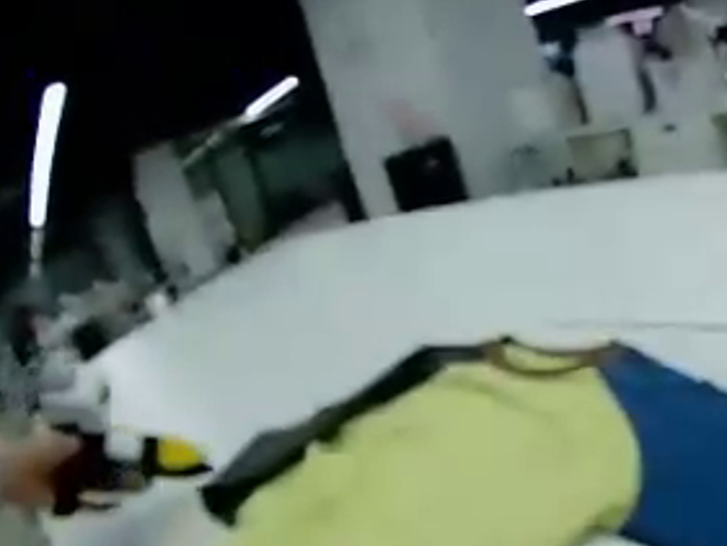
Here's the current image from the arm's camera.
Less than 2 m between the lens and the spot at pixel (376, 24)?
No

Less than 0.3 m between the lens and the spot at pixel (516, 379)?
No

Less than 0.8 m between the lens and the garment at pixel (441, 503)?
Yes

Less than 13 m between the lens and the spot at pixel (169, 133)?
Yes

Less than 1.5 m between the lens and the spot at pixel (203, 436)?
Yes

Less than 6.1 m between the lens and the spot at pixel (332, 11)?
Yes

